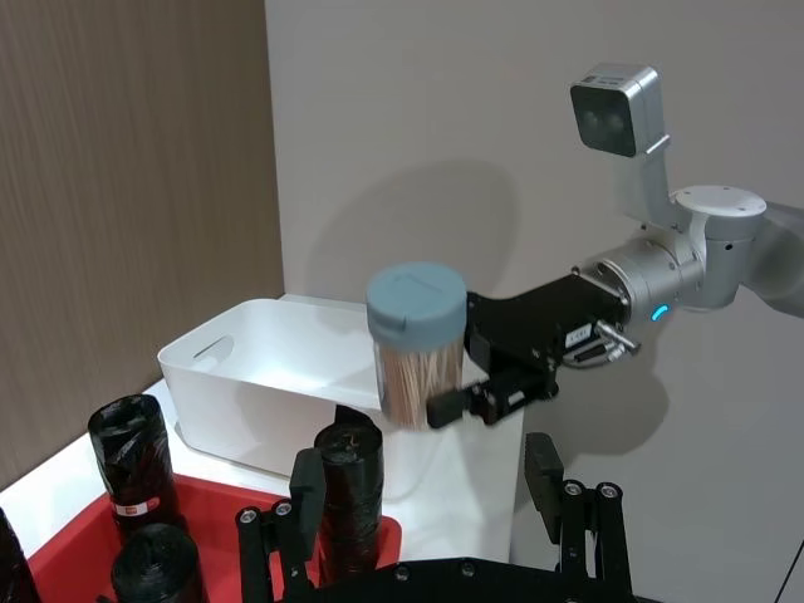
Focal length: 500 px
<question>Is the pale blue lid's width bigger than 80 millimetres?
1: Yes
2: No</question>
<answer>2</answer>
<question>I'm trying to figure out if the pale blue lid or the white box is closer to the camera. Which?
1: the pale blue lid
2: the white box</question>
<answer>1</answer>
